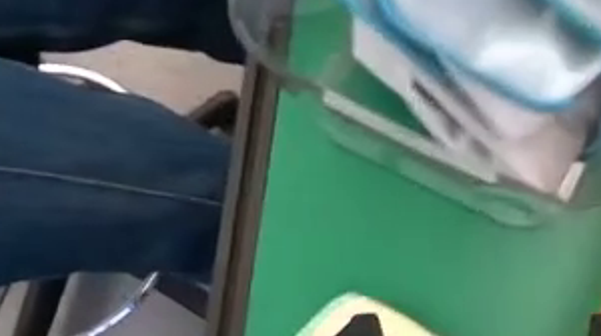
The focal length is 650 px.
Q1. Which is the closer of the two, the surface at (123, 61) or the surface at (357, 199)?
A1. The surface at (357, 199)

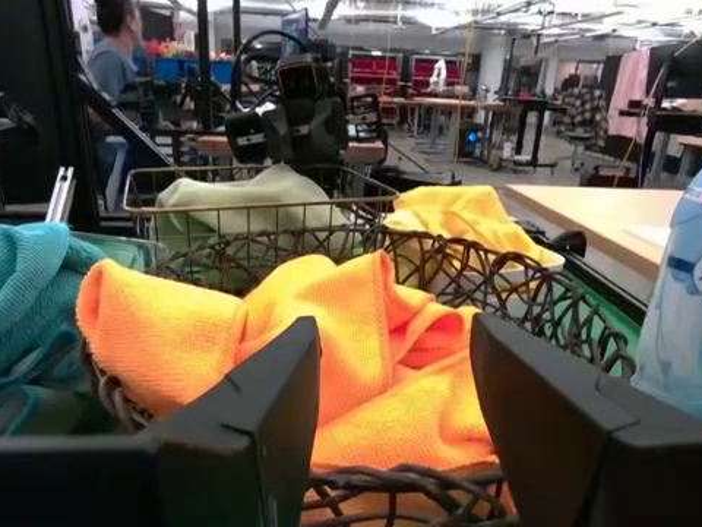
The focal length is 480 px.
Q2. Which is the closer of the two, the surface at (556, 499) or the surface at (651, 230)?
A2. The surface at (556, 499)

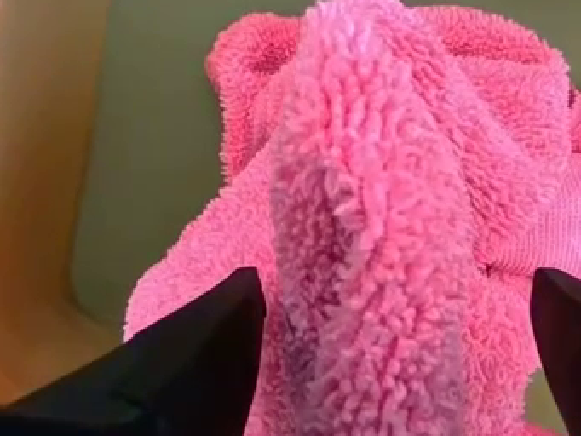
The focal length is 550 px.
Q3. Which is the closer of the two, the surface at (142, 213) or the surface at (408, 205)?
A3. The surface at (408, 205)

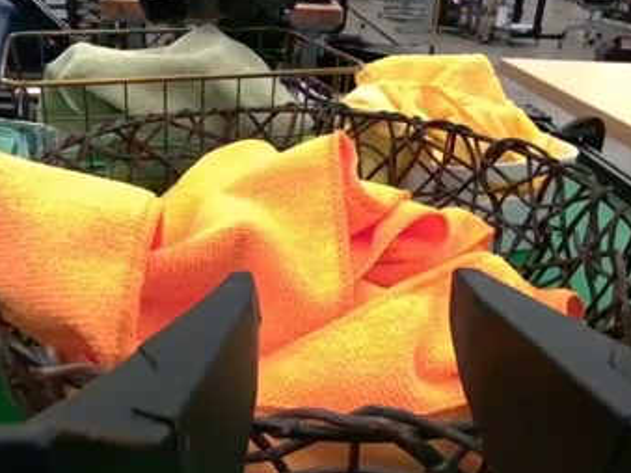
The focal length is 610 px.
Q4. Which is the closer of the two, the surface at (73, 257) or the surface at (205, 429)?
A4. The surface at (205, 429)

